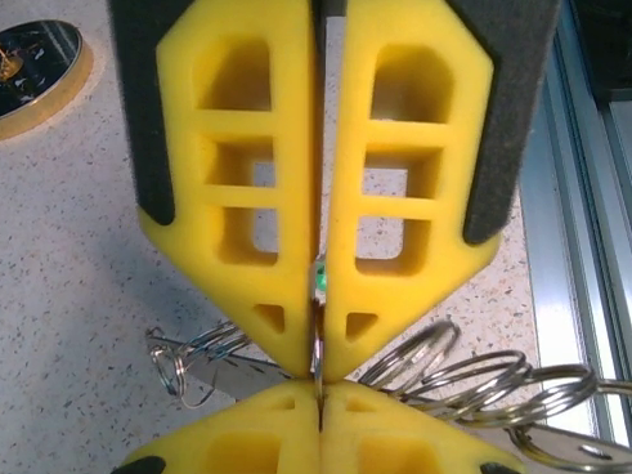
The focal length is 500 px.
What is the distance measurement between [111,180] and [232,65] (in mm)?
343

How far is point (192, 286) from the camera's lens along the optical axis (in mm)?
315

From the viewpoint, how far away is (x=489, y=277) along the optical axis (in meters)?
0.280

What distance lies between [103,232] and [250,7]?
324 millimetres

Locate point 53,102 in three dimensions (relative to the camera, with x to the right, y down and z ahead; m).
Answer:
(-0.234, -0.120, 0.439)

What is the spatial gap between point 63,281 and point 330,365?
306 millimetres

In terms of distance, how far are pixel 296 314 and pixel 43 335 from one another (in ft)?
0.965

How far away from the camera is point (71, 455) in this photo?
270mm

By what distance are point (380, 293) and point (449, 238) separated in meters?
0.013

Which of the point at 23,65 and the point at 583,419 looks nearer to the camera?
the point at 583,419

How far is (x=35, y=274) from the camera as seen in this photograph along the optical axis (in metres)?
0.345

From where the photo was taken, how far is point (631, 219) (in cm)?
28.5

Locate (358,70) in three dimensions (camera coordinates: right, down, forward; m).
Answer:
(0.006, -0.022, 0.065)

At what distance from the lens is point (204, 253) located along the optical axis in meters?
0.077

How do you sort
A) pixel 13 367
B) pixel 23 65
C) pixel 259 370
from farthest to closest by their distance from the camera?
pixel 23 65, pixel 13 367, pixel 259 370

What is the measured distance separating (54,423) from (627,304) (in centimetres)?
31.7

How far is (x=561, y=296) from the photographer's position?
0.887ft

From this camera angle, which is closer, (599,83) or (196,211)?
(196,211)

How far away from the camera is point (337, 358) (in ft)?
0.271

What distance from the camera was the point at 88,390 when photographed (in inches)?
11.37

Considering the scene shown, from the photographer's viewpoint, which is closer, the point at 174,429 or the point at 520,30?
the point at 520,30

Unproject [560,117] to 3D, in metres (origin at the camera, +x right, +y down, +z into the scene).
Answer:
(0.169, -0.082, 0.341)

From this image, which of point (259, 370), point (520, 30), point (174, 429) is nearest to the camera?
point (520, 30)
